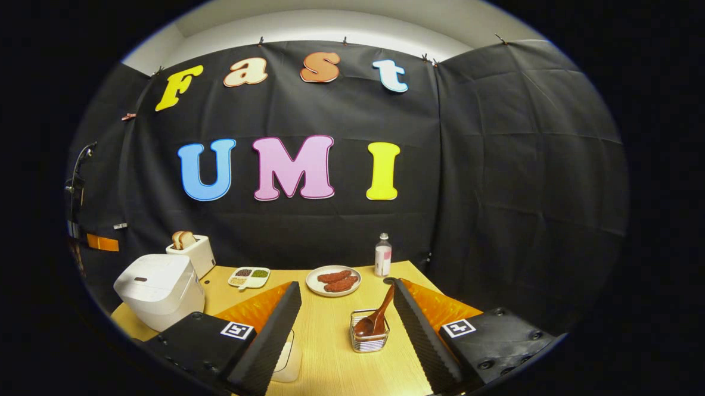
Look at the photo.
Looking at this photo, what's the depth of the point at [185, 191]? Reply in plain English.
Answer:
Judging by eye, the point at [185, 191] is 662 millimetres from the camera.
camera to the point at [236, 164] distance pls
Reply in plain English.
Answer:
The distance from the camera to the point at [236, 164] is 737 millimetres.
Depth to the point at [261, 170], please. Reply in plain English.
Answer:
The scene depth at the point at [261, 170] is 765 millimetres.
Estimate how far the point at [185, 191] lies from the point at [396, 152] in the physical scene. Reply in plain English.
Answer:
The distance separating the point at [396, 152] and the point at [185, 191] is roughly 1104 millimetres.
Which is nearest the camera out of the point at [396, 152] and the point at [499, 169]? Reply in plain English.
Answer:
In this photo, of the point at [396, 152] and the point at [499, 169], the one closer to the camera is the point at [499, 169].
